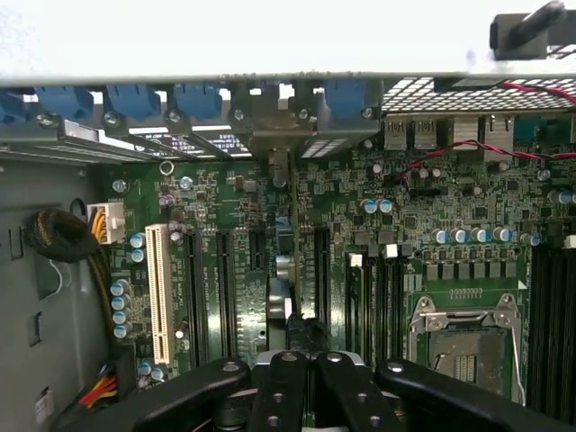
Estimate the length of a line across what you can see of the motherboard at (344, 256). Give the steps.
Real size ≈ 27.6 cm
Edge pixels: (108, 247), (532, 264)
Size in pixels = √((532 - 108)² + (264 - 247)²) = 424 px
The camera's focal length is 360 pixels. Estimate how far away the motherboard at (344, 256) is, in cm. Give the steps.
Distance from the camera = focal length × real size / size in pixels = 360 × 27.6 / 424 = 23.4 cm
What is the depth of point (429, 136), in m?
0.207
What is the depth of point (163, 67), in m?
0.071
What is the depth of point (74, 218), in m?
0.189
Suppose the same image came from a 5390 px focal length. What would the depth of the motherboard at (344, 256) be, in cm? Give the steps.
Distance from the camera = focal length × real size / size in pixels = 5390 × 27.6 / 424 = 350.9 cm
